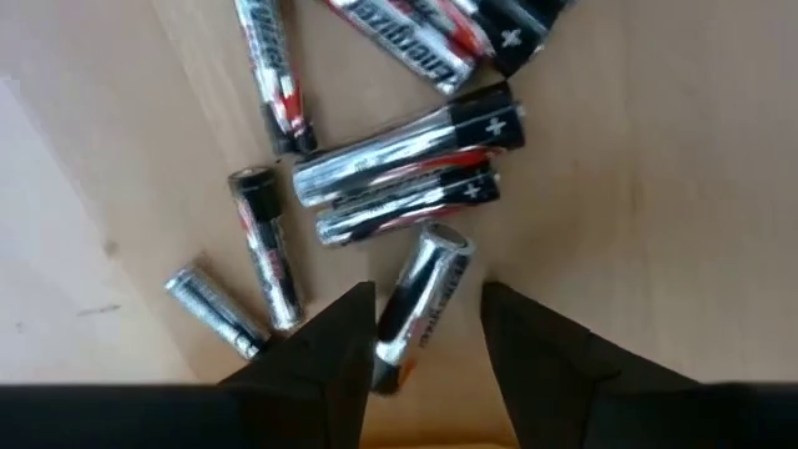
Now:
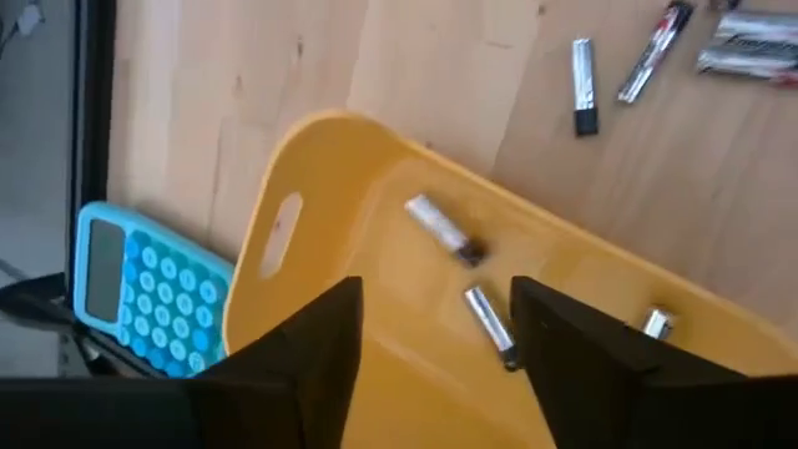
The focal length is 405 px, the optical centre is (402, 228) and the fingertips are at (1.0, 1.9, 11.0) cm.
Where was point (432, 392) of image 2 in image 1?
out of view
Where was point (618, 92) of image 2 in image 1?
[270, 321]
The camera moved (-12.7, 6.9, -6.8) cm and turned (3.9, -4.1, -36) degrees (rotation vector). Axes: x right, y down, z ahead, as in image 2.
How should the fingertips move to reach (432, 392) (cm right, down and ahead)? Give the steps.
Same point in image 1: out of view, so can't triangulate
Depth by eye ≈ 23.6 cm
Right of the camera = (x − centre x) × depth ÷ focal length = (432 − 402) × 23.6 ÷ 405 = 1.7 cm
Down from the camera = (y − centre y) × depth ÷ focal length = (392 − 228) × 23.6 ÷ 405 = 9.6 cm
From the fingertips = (right, down, depth) − fingertips = (1.7, 9.6, 23.6) − (1.0, 1.9, 11.0) = (0.7, 7.7, 12.6) cm
Between the fingers? no
